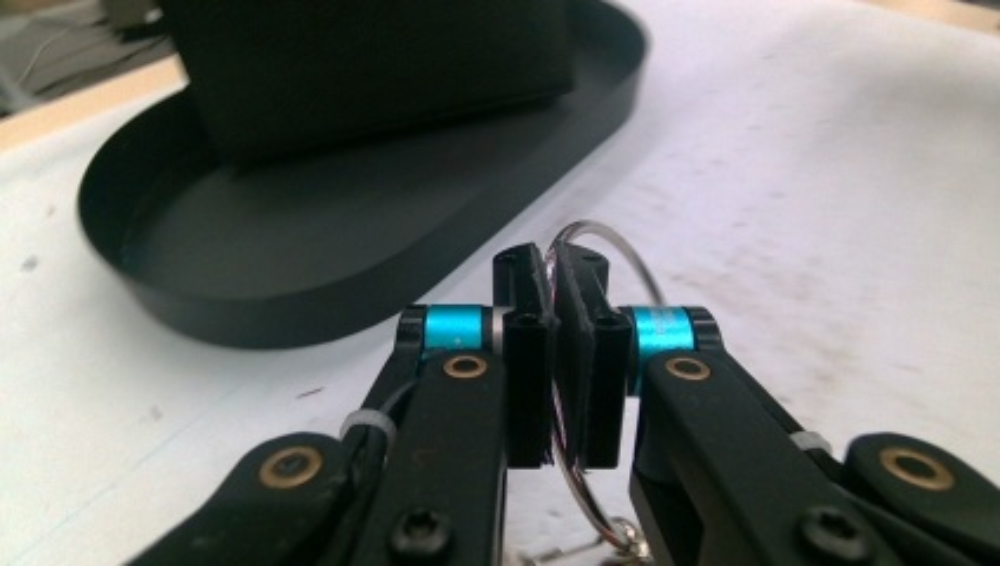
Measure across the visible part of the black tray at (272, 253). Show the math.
Physical size ≈ 22.4 cm
Edges: (97, 251), (604, 138)
Size in the image = √((604 - 97)² + (251 - 138)²) = 519 px
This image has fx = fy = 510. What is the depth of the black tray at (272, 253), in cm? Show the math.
Distance = focal length · physical size / size in the image = 510 · 22.4 / 519 = 22.0 cm
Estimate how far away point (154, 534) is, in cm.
14.5
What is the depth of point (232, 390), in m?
0.174
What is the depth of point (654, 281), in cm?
20.7
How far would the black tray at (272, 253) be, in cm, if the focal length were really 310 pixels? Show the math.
Distance = focal length · physical size / size in the image = 310 · 22.4 / 519 = 13.4 cm
